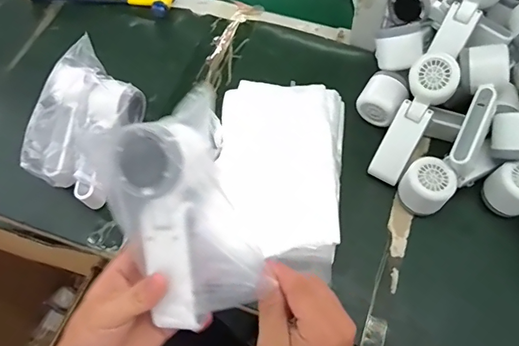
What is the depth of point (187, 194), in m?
0.315
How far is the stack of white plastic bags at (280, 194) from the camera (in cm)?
52.9
